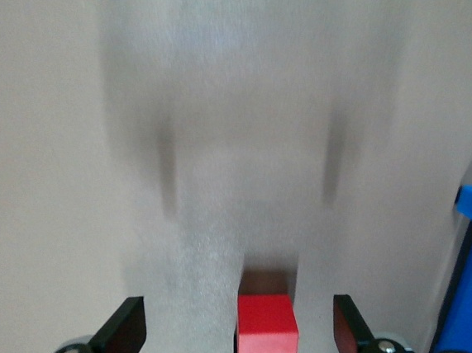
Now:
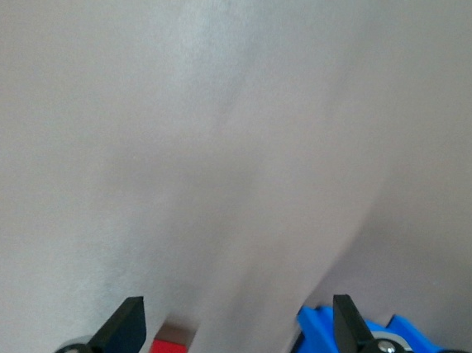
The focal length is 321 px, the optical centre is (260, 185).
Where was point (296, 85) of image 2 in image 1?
out of view
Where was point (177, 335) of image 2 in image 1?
[270, 281]
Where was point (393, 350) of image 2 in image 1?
on the gripper
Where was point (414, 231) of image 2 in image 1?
out of view
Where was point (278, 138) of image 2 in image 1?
out of view
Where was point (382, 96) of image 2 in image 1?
out of view
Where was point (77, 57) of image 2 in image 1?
out of view
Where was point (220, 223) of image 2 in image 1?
[274, 78]
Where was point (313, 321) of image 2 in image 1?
out of view
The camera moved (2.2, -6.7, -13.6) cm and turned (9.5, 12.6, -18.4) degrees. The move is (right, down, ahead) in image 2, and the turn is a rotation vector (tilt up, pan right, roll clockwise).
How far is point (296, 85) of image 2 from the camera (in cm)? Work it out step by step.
In image 1: out of view, so can't triangulate
Depth ≈ 30.0 cm
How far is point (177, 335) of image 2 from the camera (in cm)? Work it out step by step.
In image 1: (270, 281)
Lens distortion: small
Corrected for the turn = (270, 281) rotated by (-9.5, -12.6, 18.4) degrees = (155, 332)
Shift in x = 155 - 177 = -22 px
Pixels from centre = 155 - 260 = -105 px
Depth = (focal length · move right - pixels from centre · move ahead) / shift = (321 · 2.2 - (-105) · (-13.6)) / (-22) = (706.2 - 1428) / (-22) = -721.8 / (-22) = 32.8 cm
